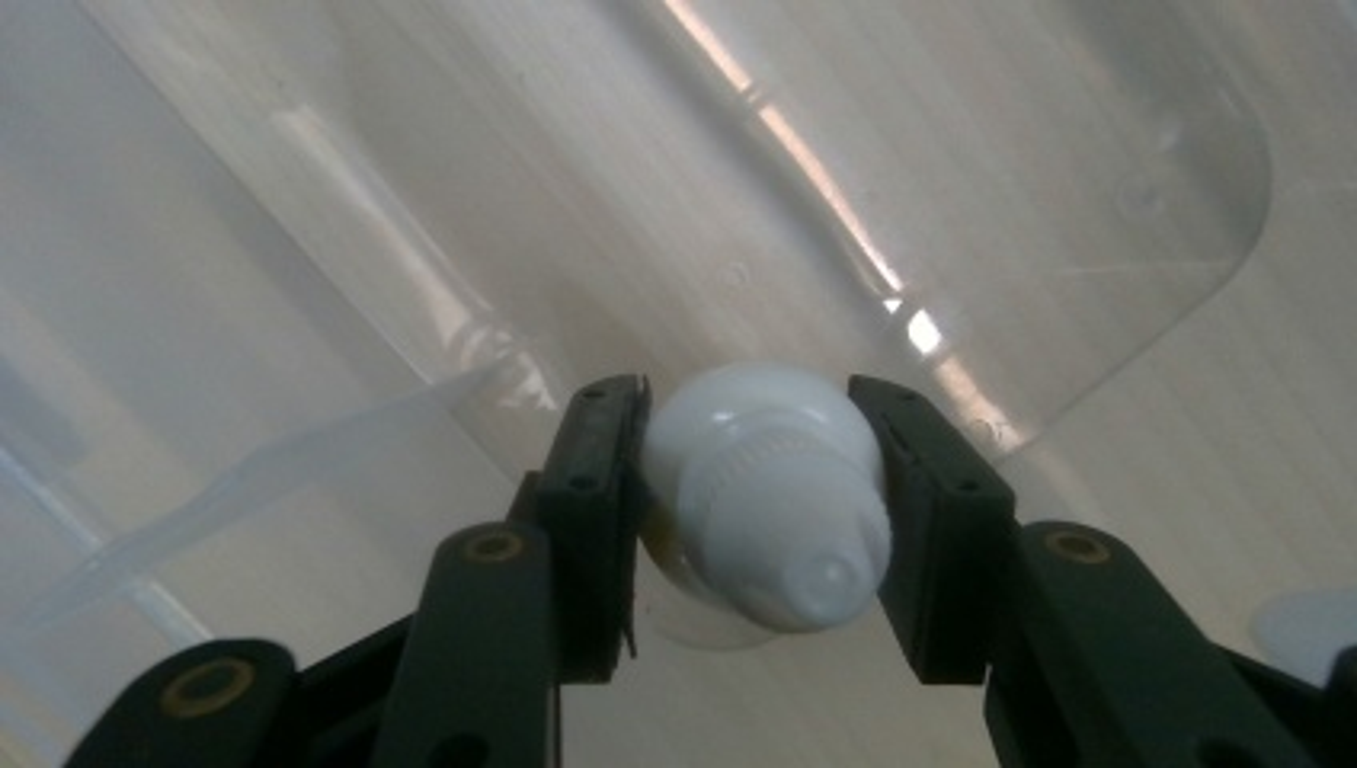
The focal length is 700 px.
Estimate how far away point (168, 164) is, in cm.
14.8
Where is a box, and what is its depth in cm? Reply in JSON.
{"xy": [1025, 193], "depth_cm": 15.5}
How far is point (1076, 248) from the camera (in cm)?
15.8
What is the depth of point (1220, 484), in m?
0.171
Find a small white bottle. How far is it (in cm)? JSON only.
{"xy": [769, 488], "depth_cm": 7.2}
